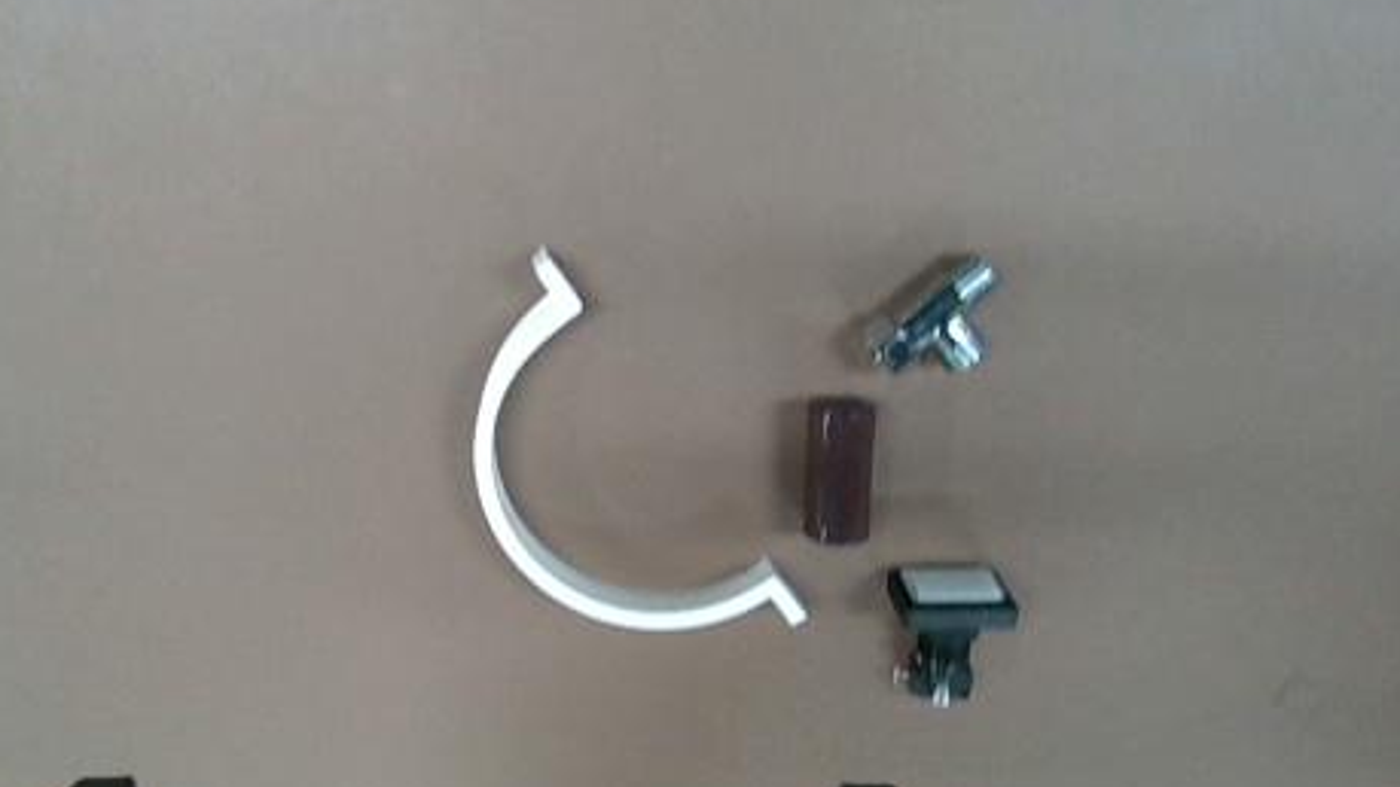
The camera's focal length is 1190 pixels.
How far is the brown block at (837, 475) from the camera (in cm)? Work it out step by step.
Physical span ≈ 6.5 cm
Endpoints: (833, 545), (842, 399)
Apparent span = √((842 − 833)² + (545 − 399)²) = 146 px
Distance from the camera = focal length × physical span / apparent span = 1190 × 6.5 / 146 = 53.0 cm
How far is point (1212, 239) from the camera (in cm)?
50.7
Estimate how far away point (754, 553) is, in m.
0.544
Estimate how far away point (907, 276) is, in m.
0.511
